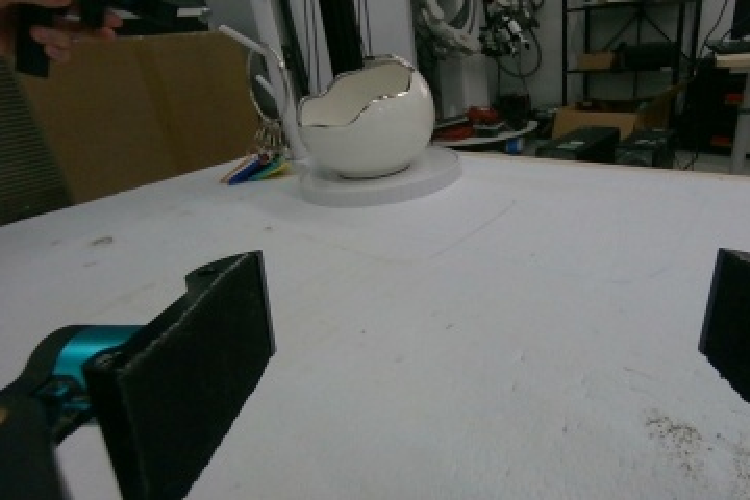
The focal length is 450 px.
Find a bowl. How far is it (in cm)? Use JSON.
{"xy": [365, 119], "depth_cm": 39.0}
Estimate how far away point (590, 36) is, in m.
3.086
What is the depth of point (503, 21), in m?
2.907
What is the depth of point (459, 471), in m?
0.153
